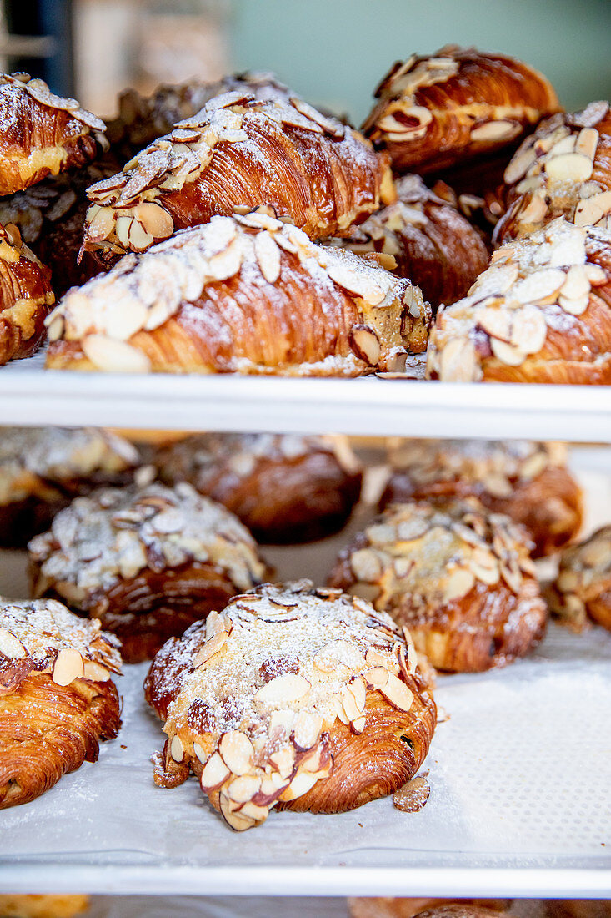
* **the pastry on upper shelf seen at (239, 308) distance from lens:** 0.408 m
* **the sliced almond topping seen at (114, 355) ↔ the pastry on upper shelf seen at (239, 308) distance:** 0.050 m
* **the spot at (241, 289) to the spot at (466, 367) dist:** 0.087 m
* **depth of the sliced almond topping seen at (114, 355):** 0.392 m
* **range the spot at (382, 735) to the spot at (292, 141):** 0.240 m
